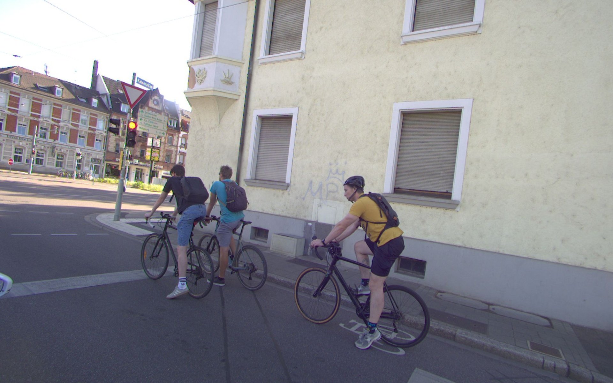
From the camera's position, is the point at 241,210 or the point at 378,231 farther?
the point at 241,210

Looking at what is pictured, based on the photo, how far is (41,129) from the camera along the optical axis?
1869 inches

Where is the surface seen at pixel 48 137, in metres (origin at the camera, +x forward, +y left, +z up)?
(47.61, 39.28, 9.17)

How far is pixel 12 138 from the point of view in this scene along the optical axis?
44.0 meters

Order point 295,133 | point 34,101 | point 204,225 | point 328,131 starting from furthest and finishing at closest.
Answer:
point 34,101 → point 295,133 → point 328,131 → point 204,225

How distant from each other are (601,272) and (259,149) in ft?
25.0

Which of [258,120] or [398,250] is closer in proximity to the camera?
[398,250]

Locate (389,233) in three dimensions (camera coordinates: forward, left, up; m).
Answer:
(3.52, -0.92, -0.35)

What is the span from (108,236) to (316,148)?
219 inches

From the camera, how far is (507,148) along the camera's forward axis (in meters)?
5.72

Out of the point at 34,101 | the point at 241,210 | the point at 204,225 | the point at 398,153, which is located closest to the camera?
the point at 204,225

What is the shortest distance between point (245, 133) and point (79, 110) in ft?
183

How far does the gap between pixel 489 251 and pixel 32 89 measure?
6128 cm

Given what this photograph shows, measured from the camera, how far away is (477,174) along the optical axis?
5.95m

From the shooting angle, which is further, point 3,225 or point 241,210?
point 3,225

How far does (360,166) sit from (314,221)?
1683mm

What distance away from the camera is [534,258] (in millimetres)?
5432

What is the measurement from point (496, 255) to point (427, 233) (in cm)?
124

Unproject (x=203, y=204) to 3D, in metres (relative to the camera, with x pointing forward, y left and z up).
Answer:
(4.44, 1.47, -0.06)

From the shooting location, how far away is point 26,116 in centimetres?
4499

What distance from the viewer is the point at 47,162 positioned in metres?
47.9

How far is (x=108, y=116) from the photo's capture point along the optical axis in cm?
5425

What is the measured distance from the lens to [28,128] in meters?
45.5
